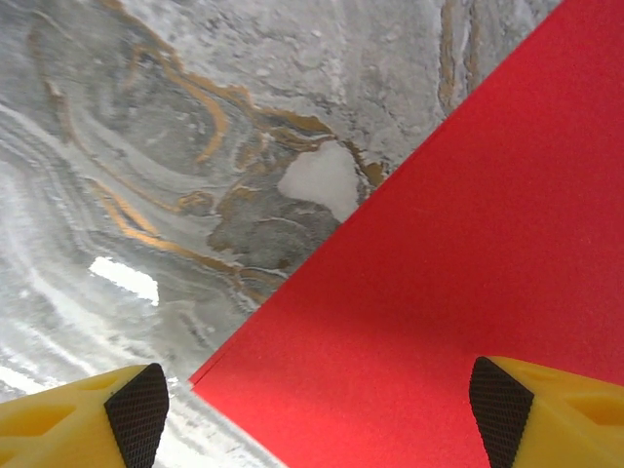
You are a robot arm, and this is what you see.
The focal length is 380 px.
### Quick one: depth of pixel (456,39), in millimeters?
87 mm

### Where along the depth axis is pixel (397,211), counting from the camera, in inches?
3.8 in

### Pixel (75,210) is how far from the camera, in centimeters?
10.0 cm

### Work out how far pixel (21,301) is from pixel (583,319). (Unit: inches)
6.1 in

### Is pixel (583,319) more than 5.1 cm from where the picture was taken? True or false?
true

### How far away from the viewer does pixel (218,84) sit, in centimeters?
9.1 cm

